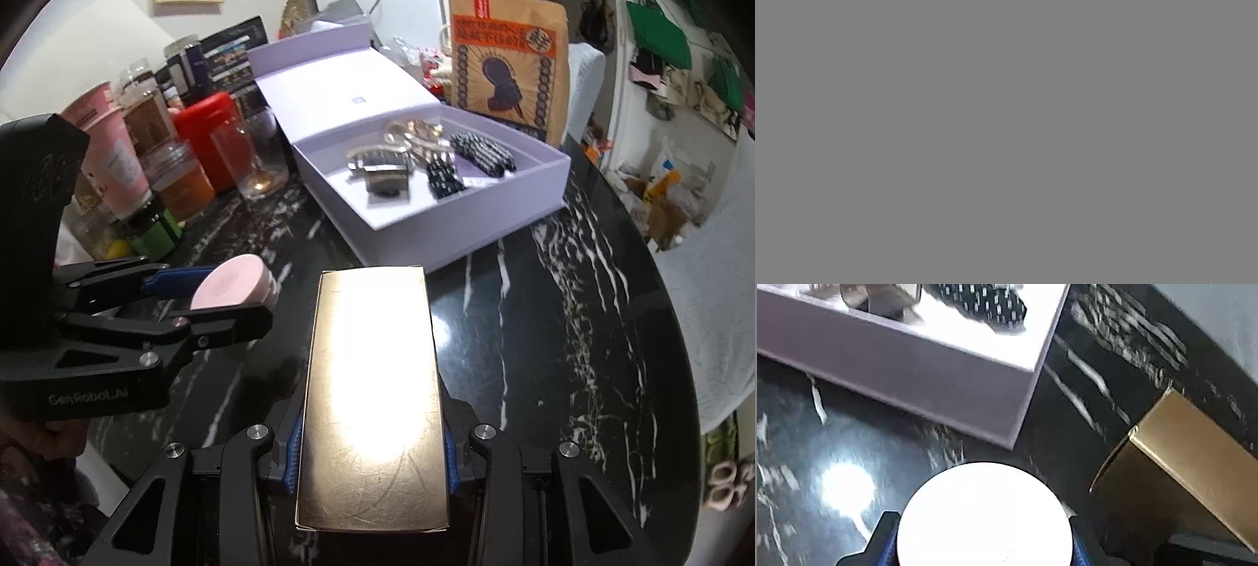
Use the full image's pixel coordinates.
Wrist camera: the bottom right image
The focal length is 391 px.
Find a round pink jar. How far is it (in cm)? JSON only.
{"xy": [984, 544], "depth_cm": 10.4}
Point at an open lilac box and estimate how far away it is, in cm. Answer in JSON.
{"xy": [880, 367], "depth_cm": 21.0}
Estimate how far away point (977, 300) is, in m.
0.273
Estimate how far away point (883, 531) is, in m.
0.108
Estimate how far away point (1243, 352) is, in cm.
69.4
